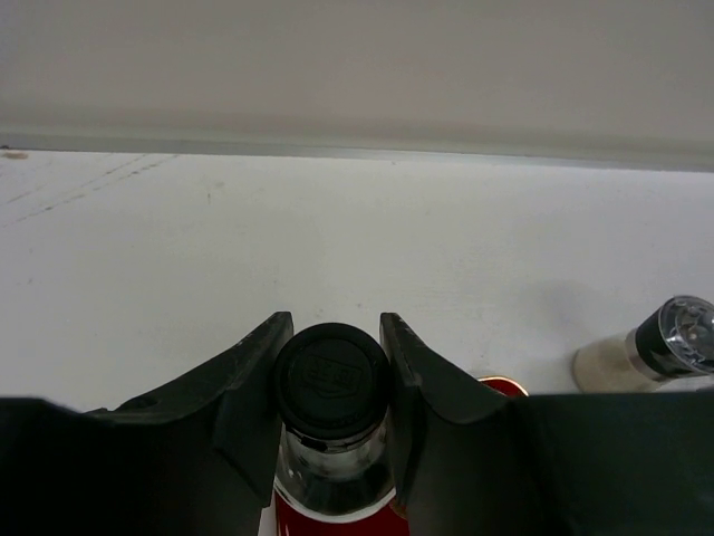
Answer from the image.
Which is nearer to the camera, would you say: the spot at column 186, row 443 or the spot at column 590, row 67? -> The spot at column 186, row 443
How far is the spot at column 407, row 192 from me, looking through this camera? -> Approx. 20.7 inches
Estimate the real-world distance between the spot at column 407, row 192 and the spot at column 437, row 227. -> Approx. 2.3 inches
Please report the distance between the lens and the spot at column 144, row 97. -> Approx. 19.0 inches
depth from camera for the spot at column 316, row 170 -> Approx. 20.9 inches
How far are the spot at column 356, row 267 and the spot at column 144, row 97 from each other? -> Approx. 12.0 inches
